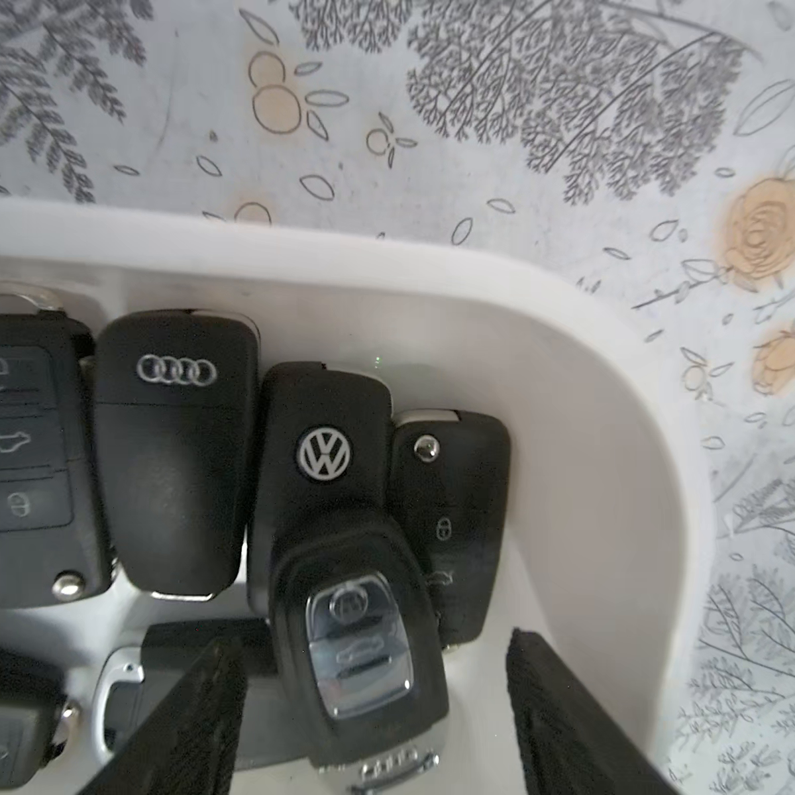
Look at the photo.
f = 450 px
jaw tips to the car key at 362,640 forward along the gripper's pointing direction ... 0.9 cm.
